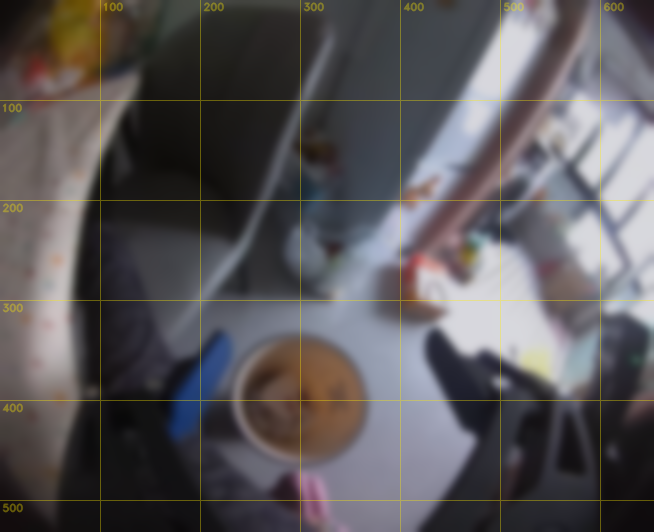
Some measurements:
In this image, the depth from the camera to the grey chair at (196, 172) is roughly 56 cm.
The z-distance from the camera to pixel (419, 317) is 110 cm.
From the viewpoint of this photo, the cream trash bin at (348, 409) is 45 cm away.
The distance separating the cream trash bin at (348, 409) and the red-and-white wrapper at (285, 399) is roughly 17 cm.
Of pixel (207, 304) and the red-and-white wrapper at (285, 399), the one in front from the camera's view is the red-and-white wrapper at (285, 399).
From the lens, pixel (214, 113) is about 46 cm away.
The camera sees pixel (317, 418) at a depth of 54 cm.
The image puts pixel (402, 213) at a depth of 91 cm.
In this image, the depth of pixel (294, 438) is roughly 50 cm.
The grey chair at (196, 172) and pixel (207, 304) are 47 cm apart.
